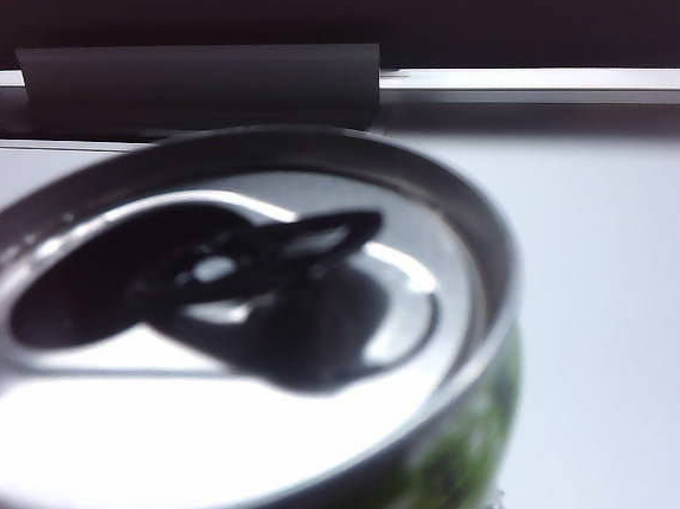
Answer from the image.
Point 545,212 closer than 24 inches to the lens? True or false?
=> True
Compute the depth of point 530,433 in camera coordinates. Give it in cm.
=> 19.3
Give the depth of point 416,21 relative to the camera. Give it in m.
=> 0.454
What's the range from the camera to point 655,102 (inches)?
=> 17.5
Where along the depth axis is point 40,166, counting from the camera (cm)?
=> 44.3
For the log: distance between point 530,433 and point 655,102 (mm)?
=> 371
